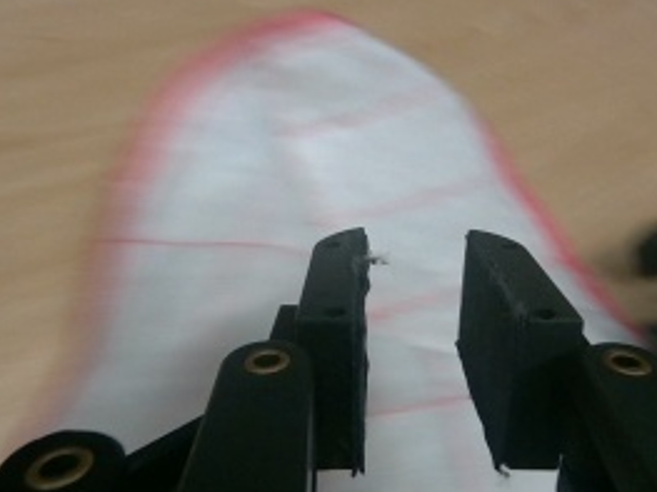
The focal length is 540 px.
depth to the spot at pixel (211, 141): 23 cm
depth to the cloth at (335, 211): 22 cm
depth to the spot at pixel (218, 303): 18 cm
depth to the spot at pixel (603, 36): 33 cm
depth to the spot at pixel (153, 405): 16 cm
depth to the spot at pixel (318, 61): 27 cm
